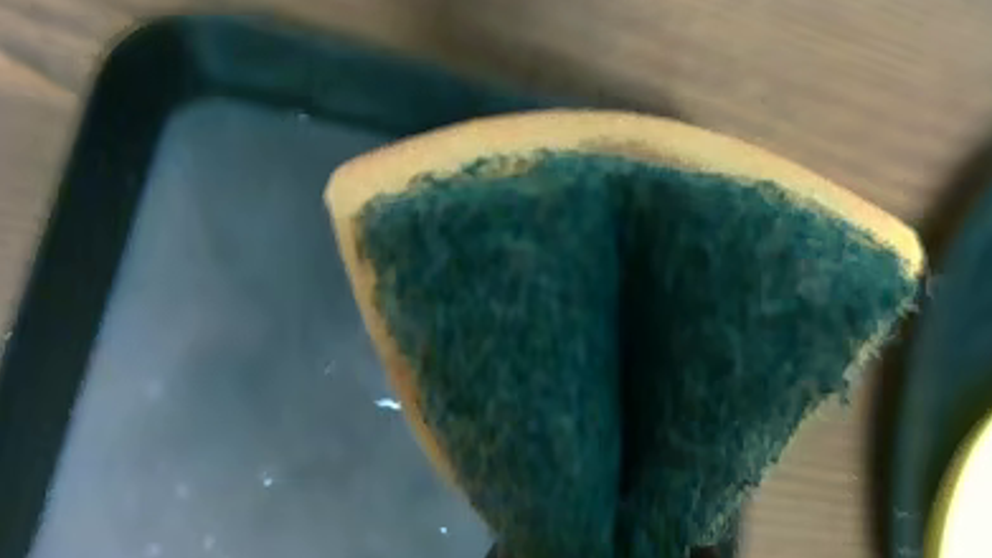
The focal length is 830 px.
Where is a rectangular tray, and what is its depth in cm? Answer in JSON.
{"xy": [206, 516], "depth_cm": 21.9}
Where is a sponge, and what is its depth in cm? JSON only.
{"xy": [630, 287], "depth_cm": 7.7}
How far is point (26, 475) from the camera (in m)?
0.195
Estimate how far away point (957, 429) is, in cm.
29.8
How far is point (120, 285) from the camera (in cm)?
22.4
